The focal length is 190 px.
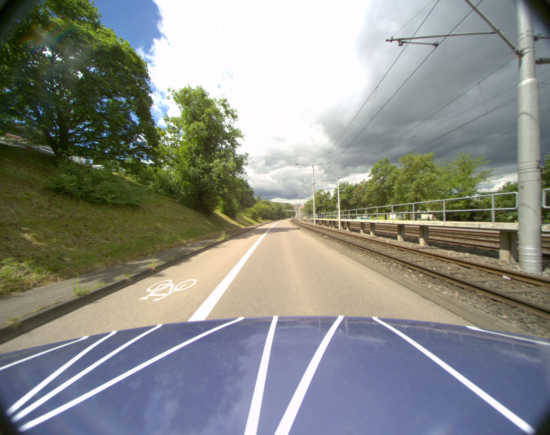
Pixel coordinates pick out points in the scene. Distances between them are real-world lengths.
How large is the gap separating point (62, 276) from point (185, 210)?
14254mm

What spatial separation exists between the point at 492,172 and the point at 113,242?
162 feet

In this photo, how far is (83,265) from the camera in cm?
570

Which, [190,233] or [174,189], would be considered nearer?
[190,233]

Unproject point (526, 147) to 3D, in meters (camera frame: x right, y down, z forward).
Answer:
(6.20, -1.78, 4.77)

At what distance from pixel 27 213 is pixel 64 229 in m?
1.00

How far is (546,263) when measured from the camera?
18.7 ft

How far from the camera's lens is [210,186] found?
1791 cm

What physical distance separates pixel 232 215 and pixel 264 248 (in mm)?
20976

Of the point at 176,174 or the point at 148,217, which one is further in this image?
the point at 176,174

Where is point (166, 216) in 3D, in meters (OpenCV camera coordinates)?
(-7.75, -0.25, 13.69)

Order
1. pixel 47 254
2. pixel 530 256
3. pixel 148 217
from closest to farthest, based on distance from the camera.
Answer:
1. pixel 530 256
2. pixel 47 254
3. pixel 148 217

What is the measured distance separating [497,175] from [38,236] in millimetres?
51089

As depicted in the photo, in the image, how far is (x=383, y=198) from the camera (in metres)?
32.3

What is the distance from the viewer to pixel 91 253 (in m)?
6.35

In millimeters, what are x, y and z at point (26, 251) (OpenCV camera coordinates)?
(-6614, 835, 5120)

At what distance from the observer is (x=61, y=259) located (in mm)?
5533

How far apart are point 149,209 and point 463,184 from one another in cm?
4466

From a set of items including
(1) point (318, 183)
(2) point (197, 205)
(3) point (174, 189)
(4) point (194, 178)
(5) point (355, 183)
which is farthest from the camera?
(5) point (355, 183)

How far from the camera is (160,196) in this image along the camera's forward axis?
2101 centimetres

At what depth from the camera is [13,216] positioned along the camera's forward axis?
19.0 ft

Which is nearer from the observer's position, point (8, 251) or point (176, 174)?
point (8, 251)

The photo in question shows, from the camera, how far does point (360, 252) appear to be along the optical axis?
28.9 feet
